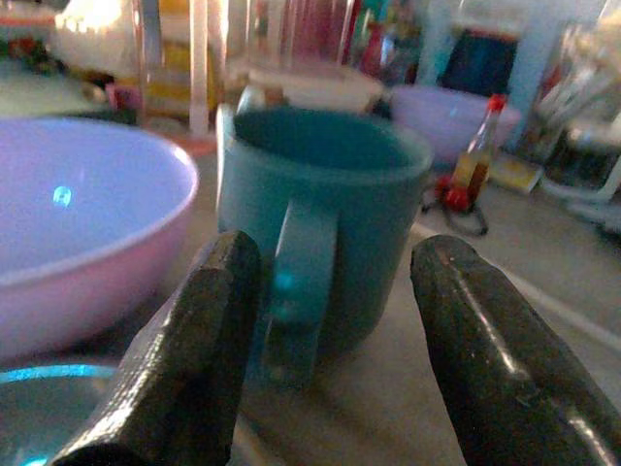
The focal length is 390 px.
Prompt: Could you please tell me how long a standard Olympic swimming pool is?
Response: 50 metres

Prompt: Does the camera see pixel (479, 210) at a greater distance than the mug handle at (296, 291)? Write 1 for yes and 0 for no.
Response: 1

Prompt: Do you think pixel (276, 17) or pixel (216, 70) is closer to the camera? Answer in a sentence.
Response: That's pixel (216, 70).

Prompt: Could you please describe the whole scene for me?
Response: Two dark gripper fingers reach toward a teal mug standing on a flat surface, with its handle facing the camera. A light purple bowl sits on the left, and a small bottle with a red top stands farther back on the right. The background is cluttered and blurry.

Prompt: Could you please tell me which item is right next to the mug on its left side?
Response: A light purple bowl

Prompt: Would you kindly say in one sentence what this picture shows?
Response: It shows a gripper's dark fingers in front of a teal mug on a cluttered surface with bowls and other items around it.

Prompt: How distant is pixel (194, 177) from the mug handle at (296, 291) (mm)? No need to be exact. Answer in a sentence.
Response: My estimate is 94 mm.

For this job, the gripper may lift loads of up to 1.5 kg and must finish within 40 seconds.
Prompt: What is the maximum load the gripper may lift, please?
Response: 1.5 kg

